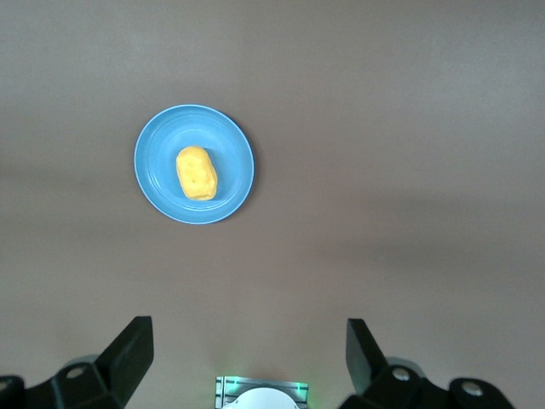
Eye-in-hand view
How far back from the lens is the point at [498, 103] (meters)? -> 0.523 meters
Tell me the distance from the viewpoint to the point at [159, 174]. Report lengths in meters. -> 0.564 meters
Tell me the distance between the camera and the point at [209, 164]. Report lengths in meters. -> 0.528 meters
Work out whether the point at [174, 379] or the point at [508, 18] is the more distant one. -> the point at [174, 379]
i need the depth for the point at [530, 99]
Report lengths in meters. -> 0.520 meters
